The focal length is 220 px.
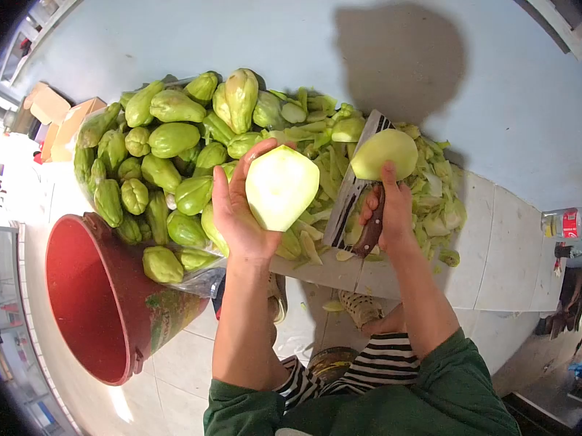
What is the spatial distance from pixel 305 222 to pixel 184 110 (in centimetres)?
35.9

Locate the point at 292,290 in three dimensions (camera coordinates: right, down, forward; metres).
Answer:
(0.003, 0.275, 0.822)

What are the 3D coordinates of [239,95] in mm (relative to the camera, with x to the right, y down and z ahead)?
(-102, -235, 376)

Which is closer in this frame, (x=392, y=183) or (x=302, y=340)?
(x=392, y=183)

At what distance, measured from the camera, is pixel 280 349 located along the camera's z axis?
0.798m

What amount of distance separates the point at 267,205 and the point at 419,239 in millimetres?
385

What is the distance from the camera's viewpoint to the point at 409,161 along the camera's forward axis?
0.958 feet

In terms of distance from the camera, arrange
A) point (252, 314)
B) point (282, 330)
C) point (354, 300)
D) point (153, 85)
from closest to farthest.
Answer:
point (252, 314), point (153, 85), point (354, 300), point (282, 330)

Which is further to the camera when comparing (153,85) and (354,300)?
(354,300)

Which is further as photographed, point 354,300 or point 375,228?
point 354,300

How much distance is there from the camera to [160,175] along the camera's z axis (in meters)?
0.420

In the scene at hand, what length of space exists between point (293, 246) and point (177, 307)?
0.391 meters

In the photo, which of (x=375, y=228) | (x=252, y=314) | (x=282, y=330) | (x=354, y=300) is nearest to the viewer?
(x=252, y=314)

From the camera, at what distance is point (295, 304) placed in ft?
2.662

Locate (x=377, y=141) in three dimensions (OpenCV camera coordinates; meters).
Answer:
(0.123, -0.110, 0.291)

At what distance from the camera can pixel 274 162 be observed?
23.4 cm

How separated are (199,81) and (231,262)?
39.0 centimetres

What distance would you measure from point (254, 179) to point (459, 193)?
0.558m

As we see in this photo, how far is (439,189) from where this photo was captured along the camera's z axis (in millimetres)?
406

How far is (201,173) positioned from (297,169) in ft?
1.023

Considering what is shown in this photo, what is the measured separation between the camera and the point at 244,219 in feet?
0.803

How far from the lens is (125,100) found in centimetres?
38.6

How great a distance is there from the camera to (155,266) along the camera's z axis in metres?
0.416
